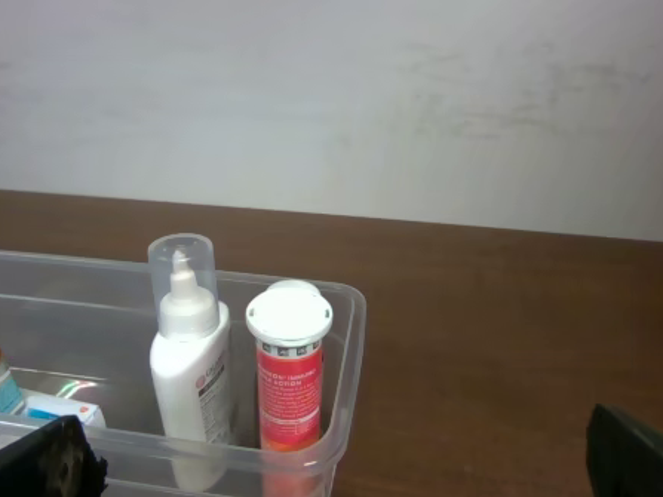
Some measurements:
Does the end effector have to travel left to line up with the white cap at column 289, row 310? Yes
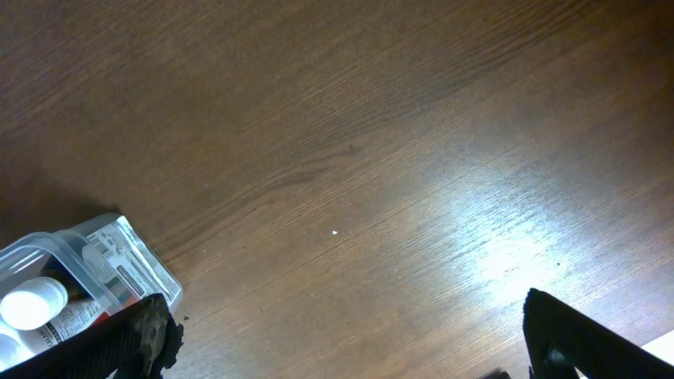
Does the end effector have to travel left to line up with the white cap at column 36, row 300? Yes
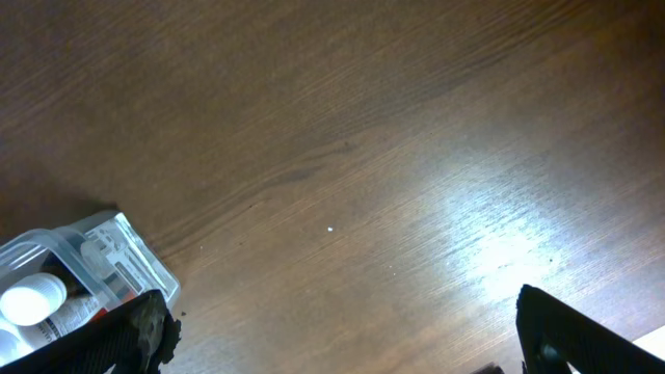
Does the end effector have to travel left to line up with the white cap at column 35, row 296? Yes
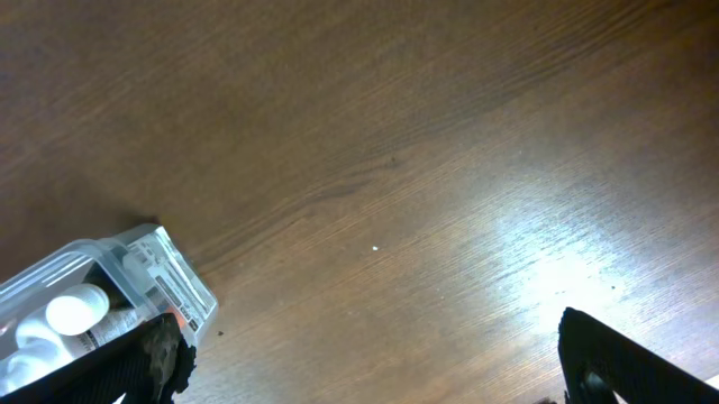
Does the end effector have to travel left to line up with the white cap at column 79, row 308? Yes
